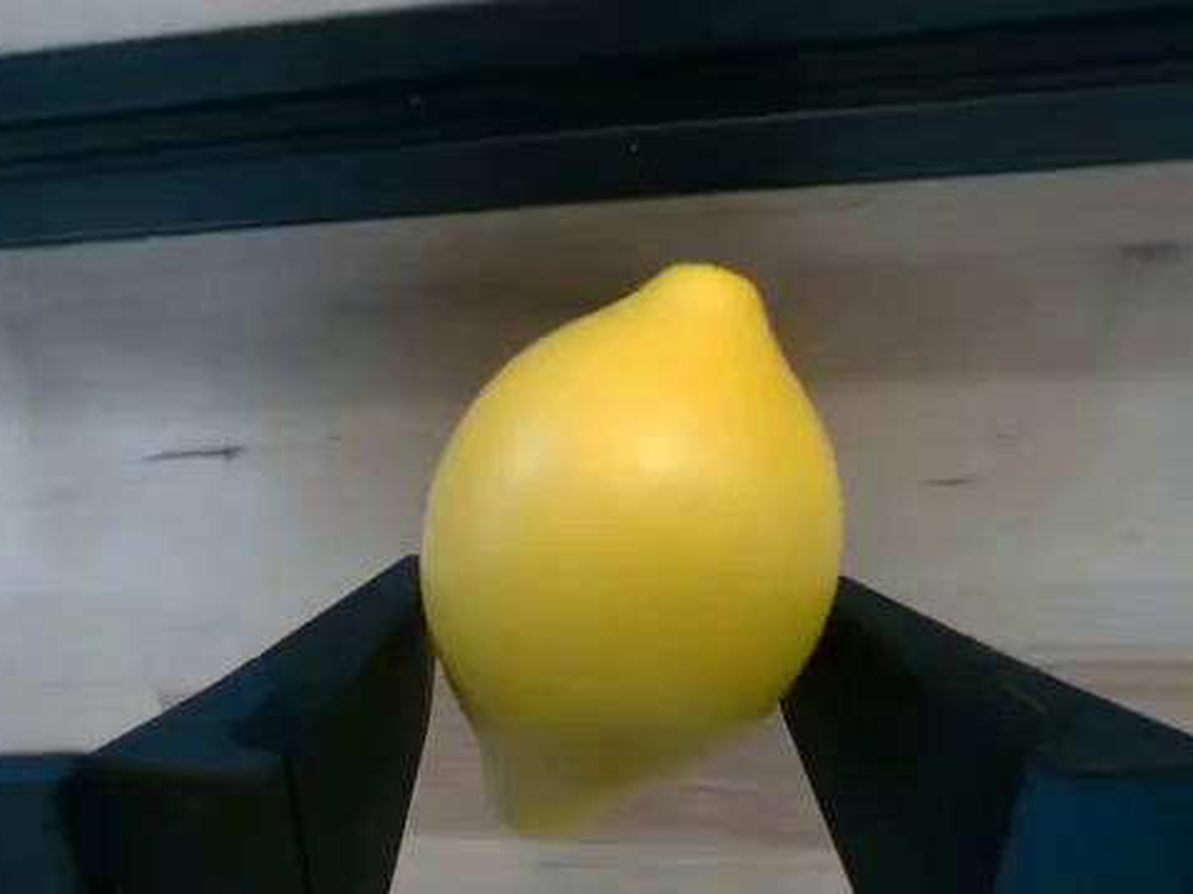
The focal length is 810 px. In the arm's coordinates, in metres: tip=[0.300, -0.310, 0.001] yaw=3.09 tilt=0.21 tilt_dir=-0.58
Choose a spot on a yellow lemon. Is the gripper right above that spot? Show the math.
Yellow lemon: pixel (632, 550)
Where the gripper would land: (612, 584)
Error right in the picture ≈ 0.004 m
Error up in the picture ≈ 0.016 m
Picture right, in the arm's axes = (cos(yaw), sin(yaw)) = (cos(3.09), sin(3.09)) = (-0.999, 0.052)
Picture up, in the arm's axes = (-sin(yaw), cos(yaw)) = (-0.052, -0.999)
Move = error right × picture right + error up × picture up = 0.004 × (-0.999, 0.052) + 0.016 × (-0.052, -0.999) = (-0.005, -0.016) m
New position = tip + move = (0.300, -0.310) + (-0.005, -0.016) = (0.295, -0.326) m
Distance to move = √((-0.005)² + (-0.016)²) = 0.017 m
Lined up (within 0.02 m)? 0.017 < 0.02, so yes
